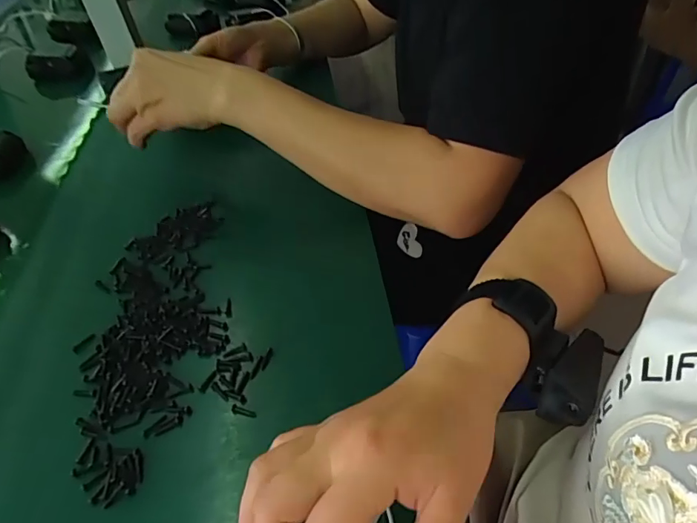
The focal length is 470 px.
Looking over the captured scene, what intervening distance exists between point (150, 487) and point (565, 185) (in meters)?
0.343

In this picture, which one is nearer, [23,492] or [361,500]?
[361,500]

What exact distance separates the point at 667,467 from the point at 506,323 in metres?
0.104

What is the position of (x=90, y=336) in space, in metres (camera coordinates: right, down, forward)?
(-0.185, 0.057, 0.383)

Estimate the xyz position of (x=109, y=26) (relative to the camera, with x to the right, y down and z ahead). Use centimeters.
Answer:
(-31.4, -31.9, 71.6)

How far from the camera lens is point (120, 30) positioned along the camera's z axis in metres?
0.719

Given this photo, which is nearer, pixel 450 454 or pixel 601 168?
pixel 450 454

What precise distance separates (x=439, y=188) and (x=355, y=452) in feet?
0.820

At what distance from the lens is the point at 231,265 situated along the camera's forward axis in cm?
42.5

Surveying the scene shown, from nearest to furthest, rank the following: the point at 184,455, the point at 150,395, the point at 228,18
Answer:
the point at 184,455 → the point at 150,395 → the point at 228,18

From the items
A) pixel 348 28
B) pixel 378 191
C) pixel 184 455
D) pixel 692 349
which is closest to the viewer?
pixel 692 349

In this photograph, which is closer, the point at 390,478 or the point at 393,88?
the point at 390,478

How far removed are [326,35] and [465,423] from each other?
678 millimetres

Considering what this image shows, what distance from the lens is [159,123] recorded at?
45.5cm

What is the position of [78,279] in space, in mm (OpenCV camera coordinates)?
(-219, 16, 438)

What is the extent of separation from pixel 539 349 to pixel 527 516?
0.169 meters

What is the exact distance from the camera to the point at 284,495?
0.663 ft

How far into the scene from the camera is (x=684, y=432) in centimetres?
16.4

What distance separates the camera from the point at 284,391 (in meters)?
0.333

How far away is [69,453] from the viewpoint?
31.5 cm

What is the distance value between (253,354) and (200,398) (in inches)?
1.73

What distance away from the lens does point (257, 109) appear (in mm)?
428

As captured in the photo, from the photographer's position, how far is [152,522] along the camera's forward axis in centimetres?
27.8
